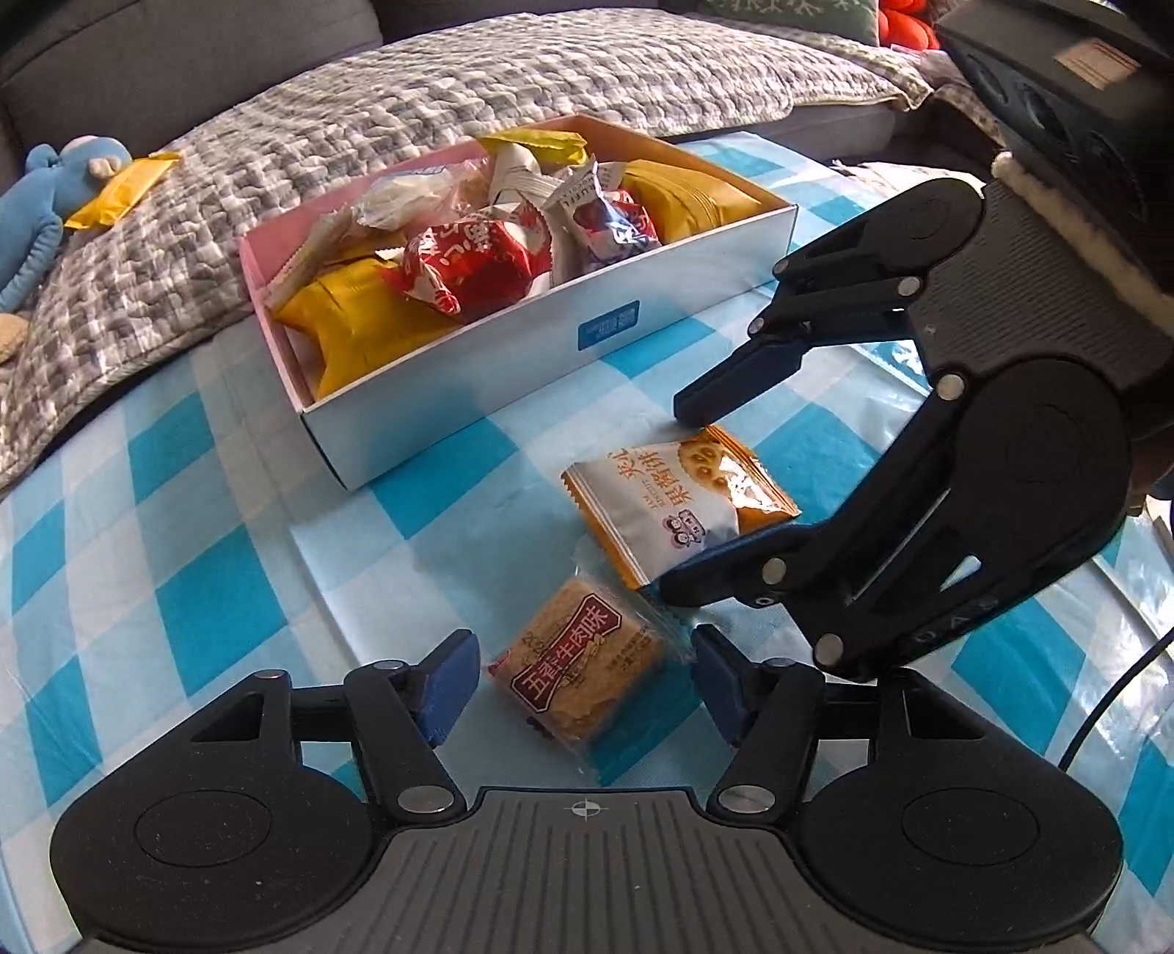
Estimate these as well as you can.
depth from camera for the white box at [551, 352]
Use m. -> The white box at [551, 352] sits about 0.213 meters away.
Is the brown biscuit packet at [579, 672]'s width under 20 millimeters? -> No
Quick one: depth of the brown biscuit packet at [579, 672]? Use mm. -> That's 146 millimeters.
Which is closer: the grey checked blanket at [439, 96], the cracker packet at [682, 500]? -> The cracker packet, I think.
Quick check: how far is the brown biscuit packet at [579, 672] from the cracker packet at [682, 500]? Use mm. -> Just about 65 millimeters.
